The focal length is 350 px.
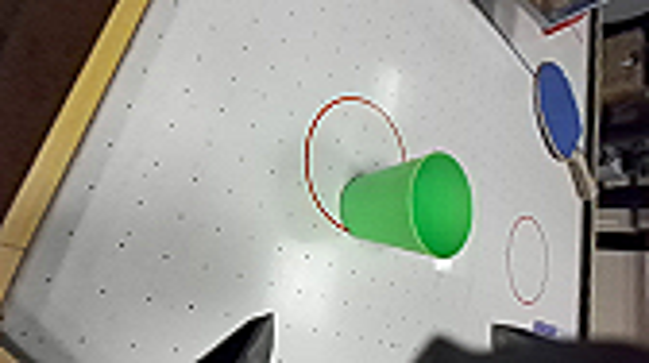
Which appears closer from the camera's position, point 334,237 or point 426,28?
point 334,237

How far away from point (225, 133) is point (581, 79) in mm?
737

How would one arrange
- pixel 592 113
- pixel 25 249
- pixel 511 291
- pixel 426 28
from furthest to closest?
1. pixel 592 113
2. pixel 511 291
3. pixel 426 28
4. pixel 25 249

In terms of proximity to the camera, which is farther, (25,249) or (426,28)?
(426,28)

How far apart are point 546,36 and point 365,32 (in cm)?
44.6

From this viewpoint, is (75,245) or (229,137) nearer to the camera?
(75,245)

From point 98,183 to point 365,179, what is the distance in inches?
7.25

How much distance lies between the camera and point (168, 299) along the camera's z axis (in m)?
0.218

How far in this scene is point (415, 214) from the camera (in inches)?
12.43

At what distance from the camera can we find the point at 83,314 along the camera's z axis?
19.1 cm

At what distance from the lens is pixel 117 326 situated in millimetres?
201

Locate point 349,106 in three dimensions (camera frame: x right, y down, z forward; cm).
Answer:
(2.3, -6.9, 32.0)

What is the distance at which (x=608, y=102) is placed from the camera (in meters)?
1.542

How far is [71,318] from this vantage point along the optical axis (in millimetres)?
188

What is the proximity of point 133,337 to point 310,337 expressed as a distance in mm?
129

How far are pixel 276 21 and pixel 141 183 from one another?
163mm

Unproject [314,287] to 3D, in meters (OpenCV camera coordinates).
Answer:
(-0.008, 0.086, 0.283)

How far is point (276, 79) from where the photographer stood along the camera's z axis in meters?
0.276

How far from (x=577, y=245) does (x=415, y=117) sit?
1.479 feet

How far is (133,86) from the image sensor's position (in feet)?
0.706

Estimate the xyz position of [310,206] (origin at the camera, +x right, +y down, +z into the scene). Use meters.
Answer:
(-0.011, 0.020, 0.287)

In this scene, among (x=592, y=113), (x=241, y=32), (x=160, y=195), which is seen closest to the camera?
(x=160, y=195)

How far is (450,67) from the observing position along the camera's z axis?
16.63 inches
